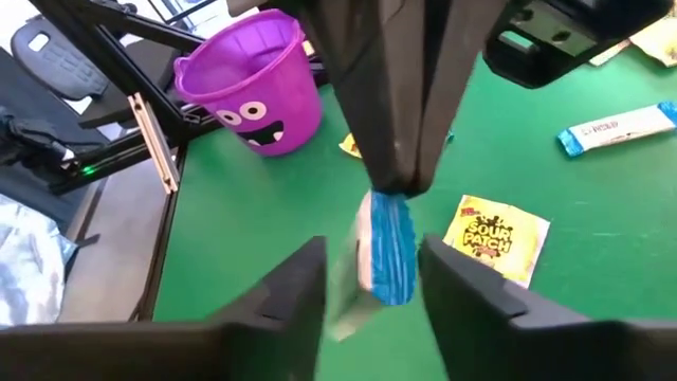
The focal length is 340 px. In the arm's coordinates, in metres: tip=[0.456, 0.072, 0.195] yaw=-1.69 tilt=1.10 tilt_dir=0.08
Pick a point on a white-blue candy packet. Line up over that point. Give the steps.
White-blue candy packet: pixel (390, 245)
Spot straight below the gripper: (377, 248)
Error right in the picture ≈ 0.008 m
Error up in the picture ≈ -0.011 m
Picture right, in the arm's axes = (cos(yaw), sin(yaw)) = (cos(-1.69), sin(-1.69)) = (-0.119, -0.993)
Picture up, in the arm's axes = (-sin(yaw), cos(yaw)) = (0.993, -0.119)
Move = error right * picture right + error up * picture up = 0.008 * (-0.119, -0.993) + (-0.011) * (0.993, -0.119) = (-0.012, -0.007) m
Goal = tip + move = (0.456, 0.072) + (-0.012, -0.007) = (0.444, 0.065) m
Distance to move = sqrt((-0.012)^2 + (-0.007)^2) = 0.014 m
Lined up to begin with (within 0.02 m)? 0.014 < 0.02, so yes
